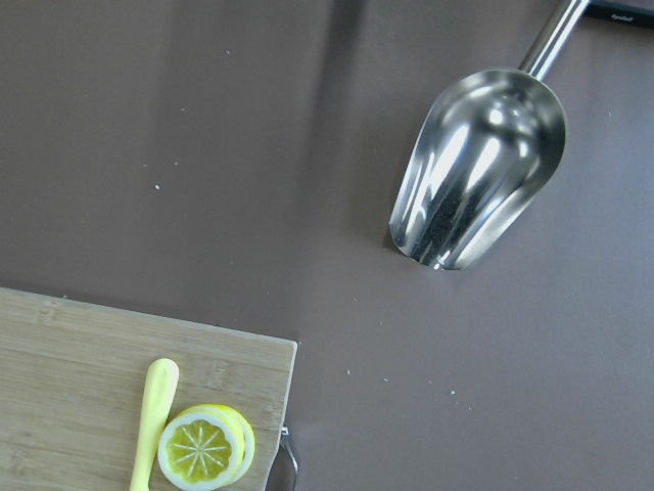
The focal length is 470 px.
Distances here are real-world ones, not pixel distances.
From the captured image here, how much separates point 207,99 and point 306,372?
0.226m

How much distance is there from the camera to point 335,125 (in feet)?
1.207

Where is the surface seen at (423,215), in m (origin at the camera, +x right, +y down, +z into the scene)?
(0.070, -0.021, 0.346)

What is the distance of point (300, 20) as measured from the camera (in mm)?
371

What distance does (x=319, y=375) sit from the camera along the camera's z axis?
36.3 cm

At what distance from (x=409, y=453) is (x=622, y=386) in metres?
0.171

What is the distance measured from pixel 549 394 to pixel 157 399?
0.956ft

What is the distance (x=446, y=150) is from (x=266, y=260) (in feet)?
0.514

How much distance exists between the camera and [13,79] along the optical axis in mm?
373

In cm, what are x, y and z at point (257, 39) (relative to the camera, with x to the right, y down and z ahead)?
(-5.6, -16.1, 37.1)

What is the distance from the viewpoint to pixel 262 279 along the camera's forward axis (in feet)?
1.199

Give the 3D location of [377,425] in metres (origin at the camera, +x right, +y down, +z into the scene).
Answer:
(0.038, 0.138, 0.361)

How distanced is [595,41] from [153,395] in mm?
427

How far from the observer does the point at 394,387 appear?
0.362 m

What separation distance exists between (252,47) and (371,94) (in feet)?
0.329

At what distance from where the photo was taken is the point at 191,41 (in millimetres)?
372

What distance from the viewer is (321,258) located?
365 millimetres

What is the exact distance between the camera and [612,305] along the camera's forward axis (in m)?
0.361
